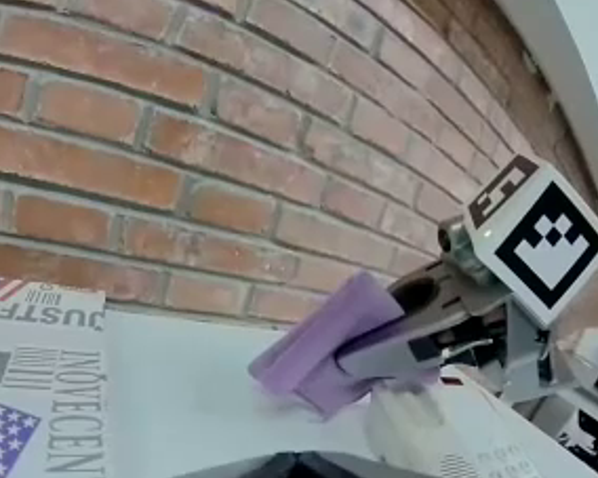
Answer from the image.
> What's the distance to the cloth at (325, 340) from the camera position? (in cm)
about 21.1 cm
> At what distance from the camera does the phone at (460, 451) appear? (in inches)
about 8.1 in
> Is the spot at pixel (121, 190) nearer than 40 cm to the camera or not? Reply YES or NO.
YES
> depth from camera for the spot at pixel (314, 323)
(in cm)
about 21.5 cm
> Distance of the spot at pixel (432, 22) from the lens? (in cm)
about 47.1 cm
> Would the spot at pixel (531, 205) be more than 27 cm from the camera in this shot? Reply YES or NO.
NO
